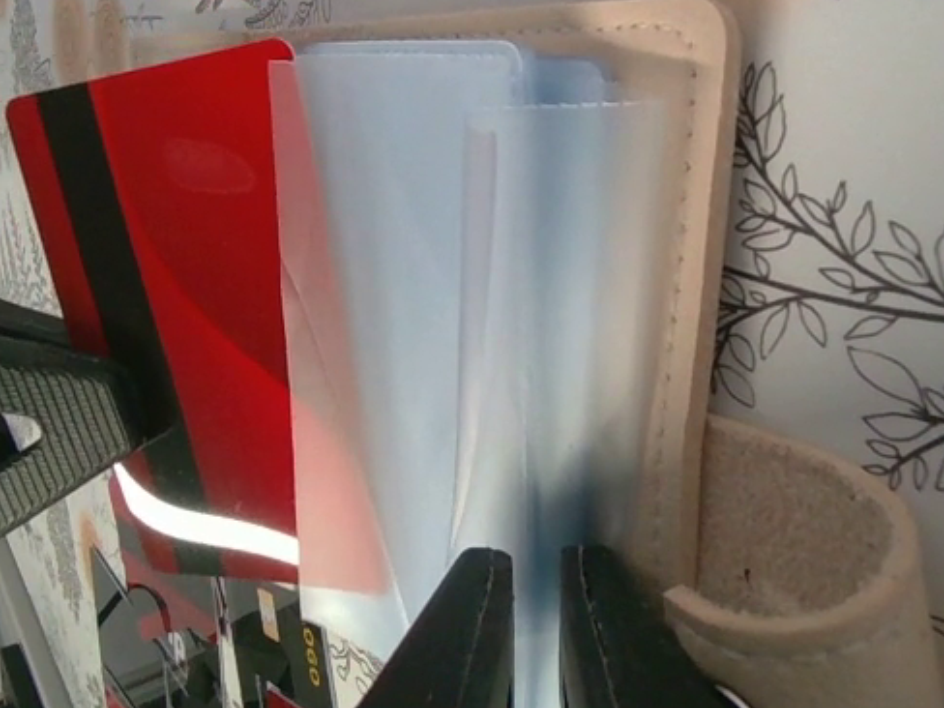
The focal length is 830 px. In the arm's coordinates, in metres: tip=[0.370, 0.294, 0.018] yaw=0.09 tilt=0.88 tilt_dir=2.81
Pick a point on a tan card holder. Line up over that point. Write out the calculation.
Tan card holder: pixel (776, 554)
Going straight down, the gripper lands at: (551, 589)
Offset right in the image ≈ 0.025 m
Offset up in the image ≈ 0.010 m
Image right, in the arm's axes = (cos(yaw), sin(yaw)) = (cos(0.09), sin(0.09)) = (0.996, 0.090)
Image up, in the arm's axes = (-sin(yaw), cos(yaw)) = (-0.090, 0.996)
Move = offset right × image right + offset up × image up = 0.025 × (0.996, 0.090) + 0.010 × (-0.090, 0.996) = (0.024, 0.012) m
Target = tip + move = (0.370, 0.294) + (0.024, 0.012) = (0.394, 0.306) m
Length of the move = √(0.024² + 0.012²) = 0.027 m
Lined up already (within 0.02 m)? 0.027 ≥ 0.02, so no
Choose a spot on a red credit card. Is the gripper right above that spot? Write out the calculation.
Red credit card: pixel (144, 144)
Going straight down, the gripper lands at: (551, 589)
Offset right in the image ≈ -0.066 m
Offset up in the image ≈ 0.053 m
Image right, in the arm's axes = (cos(yaw), sin(yaw)) = (cos(0.09), sin(0.09)) = (0.996, 0.090)
Image up, in the arm's axes = (-sin(yaw), cos(yaw)) = (-0.090, 0.996)
Move = offset right × image right + offset up × image up = -0.066 × (0.996, 0.090) + 0.053 × (-0.090, 0.996) = (-0.071, 0.047) m
Target = tip + move = (0.370, 0.294) + (-0.071, 0.047) = (0.299, 0.341) m
Length of the move = √((-0.071)² + 0.047²) = 0.085 m
Lined up (within 0.02 m)? 0.085 ≥ 0.02, so no
